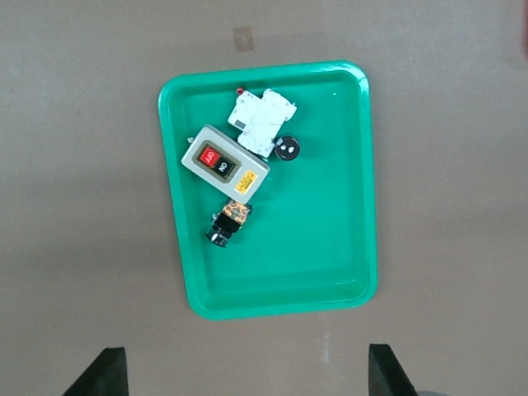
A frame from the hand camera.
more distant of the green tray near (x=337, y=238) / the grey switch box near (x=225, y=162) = the green tray
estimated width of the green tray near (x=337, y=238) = 265 mm
